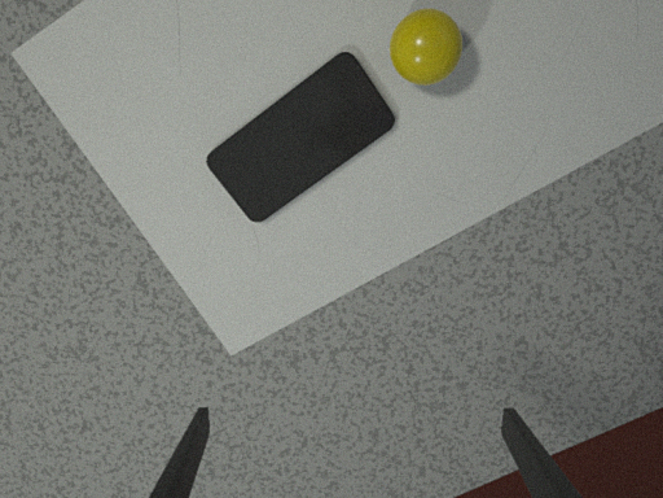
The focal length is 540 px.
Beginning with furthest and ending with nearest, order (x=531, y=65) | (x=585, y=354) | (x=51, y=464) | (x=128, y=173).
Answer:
(x=51, y=464)
(x=585, y=354)
(x=128, y=173)
(x=531, y=65)

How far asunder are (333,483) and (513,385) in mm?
201

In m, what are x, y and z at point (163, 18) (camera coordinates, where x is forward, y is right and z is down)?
(0.407, -0.126, -0.173)

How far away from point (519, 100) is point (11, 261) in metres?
0.447

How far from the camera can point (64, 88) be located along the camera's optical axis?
0.424m

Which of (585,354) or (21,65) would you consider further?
(585,354)

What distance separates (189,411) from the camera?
0.516m

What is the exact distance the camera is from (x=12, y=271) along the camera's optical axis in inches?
18.67

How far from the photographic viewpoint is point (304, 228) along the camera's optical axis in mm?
457

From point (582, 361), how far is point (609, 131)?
20.5 cm

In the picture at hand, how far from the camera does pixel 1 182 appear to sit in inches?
17.69

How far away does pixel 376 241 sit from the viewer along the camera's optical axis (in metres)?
0.459

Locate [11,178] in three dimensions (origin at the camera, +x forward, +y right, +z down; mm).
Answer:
(448, -265, -58)

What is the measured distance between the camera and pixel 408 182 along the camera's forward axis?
1.452ft

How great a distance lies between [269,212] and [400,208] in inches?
4.26

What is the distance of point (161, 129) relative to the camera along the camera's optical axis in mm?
433

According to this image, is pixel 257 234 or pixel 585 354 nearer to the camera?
pixel 257 234
